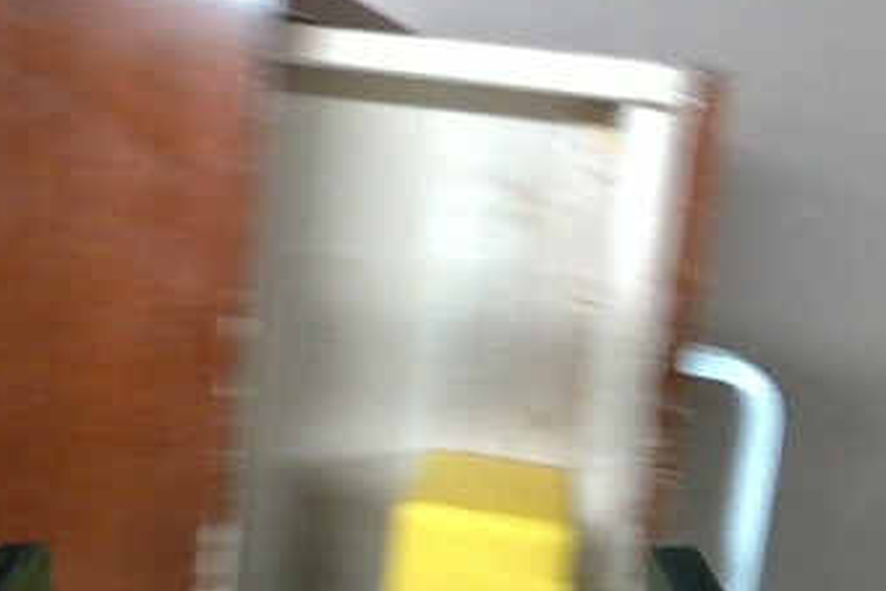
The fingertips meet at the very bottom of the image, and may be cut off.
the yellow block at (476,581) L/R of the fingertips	right
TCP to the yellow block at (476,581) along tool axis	10.3 centimetres
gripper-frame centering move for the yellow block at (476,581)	2.7 centimetres right and 5.3 centimetres down
